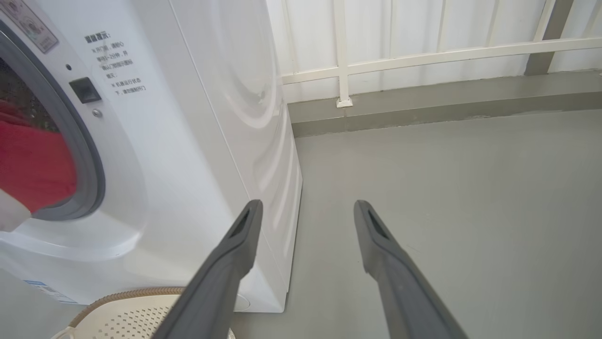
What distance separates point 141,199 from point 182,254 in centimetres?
10.4

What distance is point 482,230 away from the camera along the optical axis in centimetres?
51.9

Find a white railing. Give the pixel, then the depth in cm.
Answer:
(423, 56), 92.1 cm

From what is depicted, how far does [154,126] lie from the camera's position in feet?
0.68

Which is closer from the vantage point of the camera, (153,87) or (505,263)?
(153,87)

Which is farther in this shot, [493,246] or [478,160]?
[478,160]

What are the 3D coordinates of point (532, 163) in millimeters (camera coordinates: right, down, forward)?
(671, -19, 644)

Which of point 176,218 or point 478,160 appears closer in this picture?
point 176,218

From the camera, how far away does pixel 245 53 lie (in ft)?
1.15

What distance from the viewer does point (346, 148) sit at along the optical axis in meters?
0.89

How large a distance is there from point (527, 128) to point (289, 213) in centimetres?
88.1

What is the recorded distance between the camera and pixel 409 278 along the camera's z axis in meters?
0.07

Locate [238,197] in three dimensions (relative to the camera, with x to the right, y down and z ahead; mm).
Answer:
(-79, 36, 297)

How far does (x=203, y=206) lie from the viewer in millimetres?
268

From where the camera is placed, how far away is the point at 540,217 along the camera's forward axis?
51.2 centimetres

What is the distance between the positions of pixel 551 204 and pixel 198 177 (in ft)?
2.53

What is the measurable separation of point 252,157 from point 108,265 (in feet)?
1.03

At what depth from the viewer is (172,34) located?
0.637 ft
